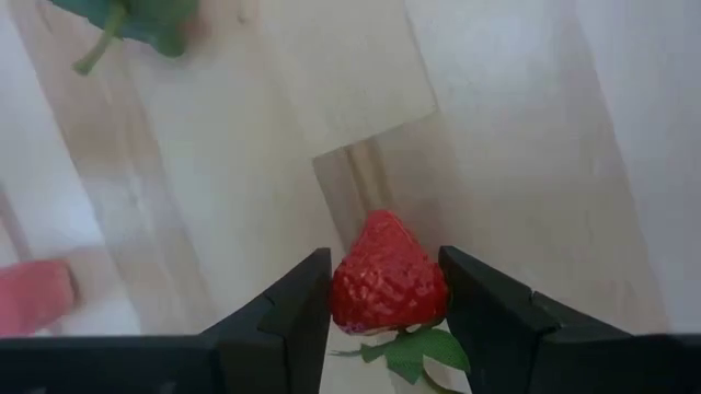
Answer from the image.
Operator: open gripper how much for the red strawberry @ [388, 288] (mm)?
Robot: 27
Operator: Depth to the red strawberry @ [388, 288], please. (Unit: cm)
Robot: 9.2
